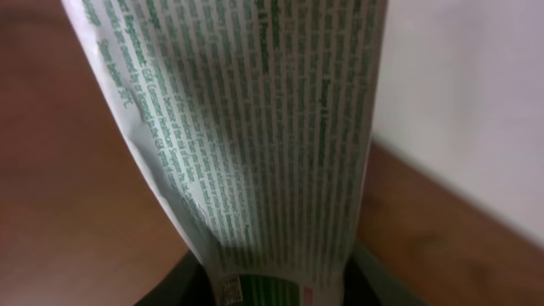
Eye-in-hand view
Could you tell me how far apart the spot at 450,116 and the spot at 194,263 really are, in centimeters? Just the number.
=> 24.8
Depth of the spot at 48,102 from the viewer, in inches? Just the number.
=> 8.8
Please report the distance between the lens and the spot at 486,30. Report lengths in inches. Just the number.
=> 6.6
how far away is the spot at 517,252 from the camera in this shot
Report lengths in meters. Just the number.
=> 0.341
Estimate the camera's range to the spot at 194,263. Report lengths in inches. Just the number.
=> 2.8
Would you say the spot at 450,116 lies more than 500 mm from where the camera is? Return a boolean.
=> false
